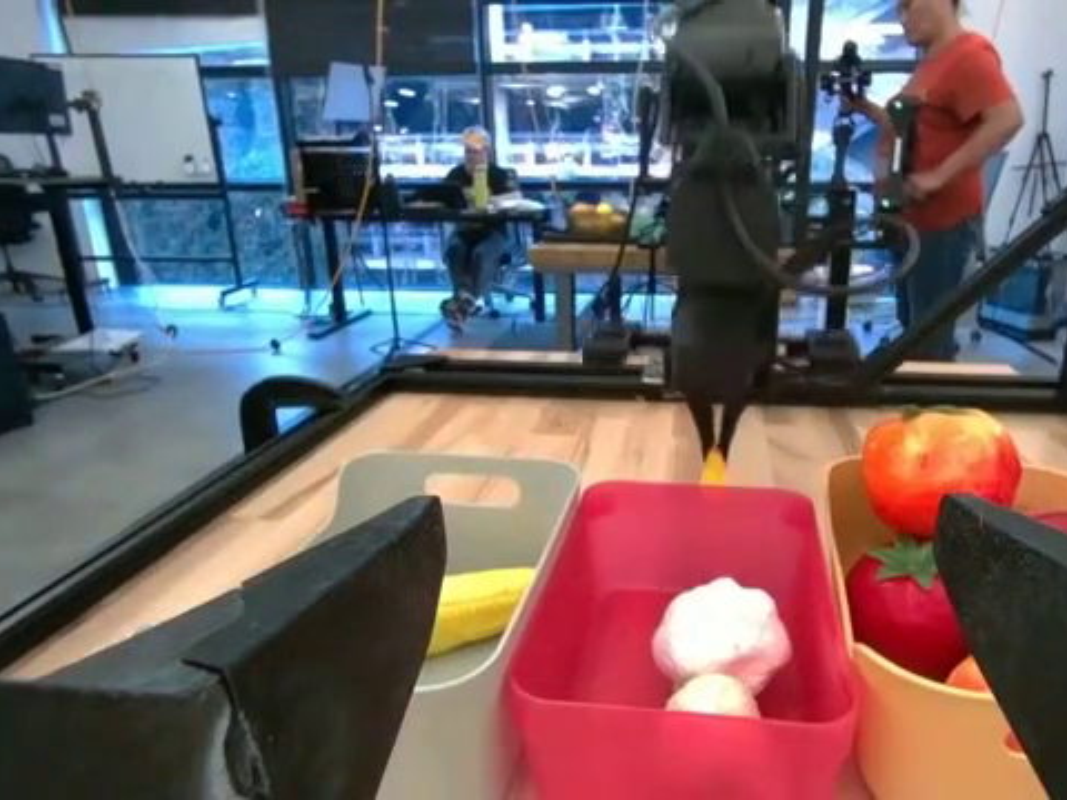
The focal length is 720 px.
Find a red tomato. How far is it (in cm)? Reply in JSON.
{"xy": [941, 452], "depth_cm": 33.6}
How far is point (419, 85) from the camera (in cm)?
380.7
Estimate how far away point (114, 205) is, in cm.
409.8
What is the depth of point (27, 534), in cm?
217.2
